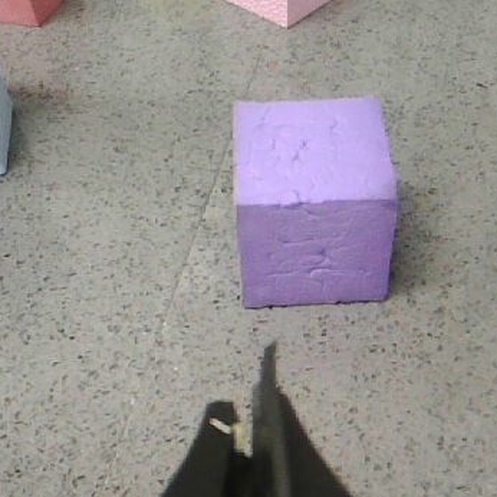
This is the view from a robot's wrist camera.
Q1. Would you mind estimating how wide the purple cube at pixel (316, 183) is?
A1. 2.2 in.

